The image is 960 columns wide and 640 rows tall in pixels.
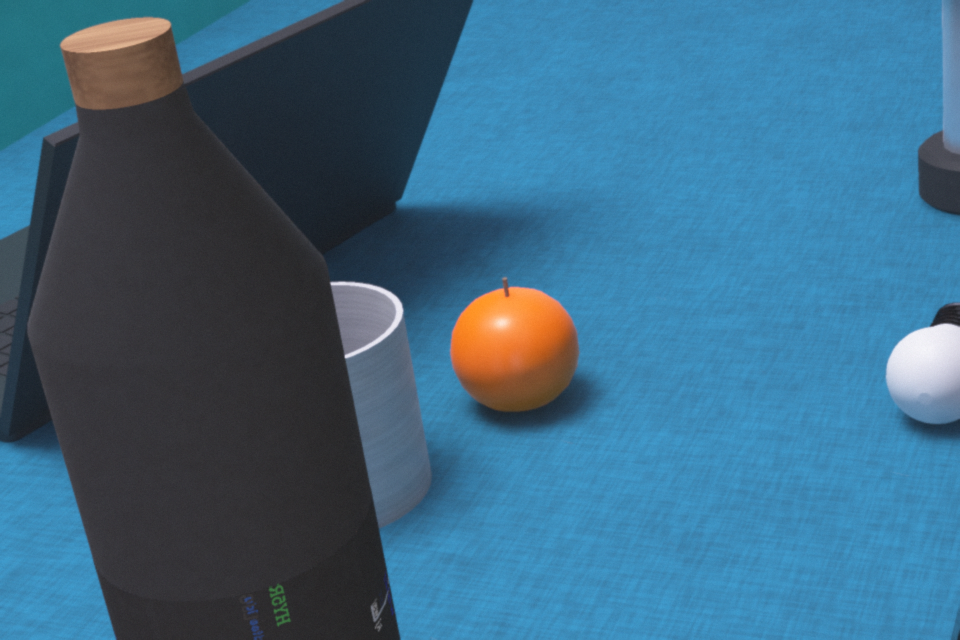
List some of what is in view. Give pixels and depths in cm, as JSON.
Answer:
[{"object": "bottle", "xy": [198, 375], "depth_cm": 44.2}]

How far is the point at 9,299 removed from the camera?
1061mm

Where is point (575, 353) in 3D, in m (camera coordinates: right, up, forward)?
(0.049, -0.017, 0.846)

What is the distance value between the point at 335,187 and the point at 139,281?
603 millimetres

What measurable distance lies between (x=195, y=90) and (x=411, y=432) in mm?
206

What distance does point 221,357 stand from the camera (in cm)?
44.2

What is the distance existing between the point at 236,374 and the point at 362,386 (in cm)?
30.4

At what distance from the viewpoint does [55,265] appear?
454 millimetres

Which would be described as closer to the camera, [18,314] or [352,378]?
[352,378]

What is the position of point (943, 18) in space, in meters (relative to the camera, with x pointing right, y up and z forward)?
(0.276, 0.180, 0.976)

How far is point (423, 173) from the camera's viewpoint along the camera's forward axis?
1196mm

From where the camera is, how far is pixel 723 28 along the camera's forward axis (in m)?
1.411

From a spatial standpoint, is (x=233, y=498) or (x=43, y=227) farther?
(x=43, y=227)

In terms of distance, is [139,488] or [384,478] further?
[384,478]

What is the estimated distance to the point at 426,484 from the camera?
80.2 cm

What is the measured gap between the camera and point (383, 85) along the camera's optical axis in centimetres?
99.8

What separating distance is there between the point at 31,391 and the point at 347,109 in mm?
249

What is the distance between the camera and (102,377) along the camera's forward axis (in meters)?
0.443
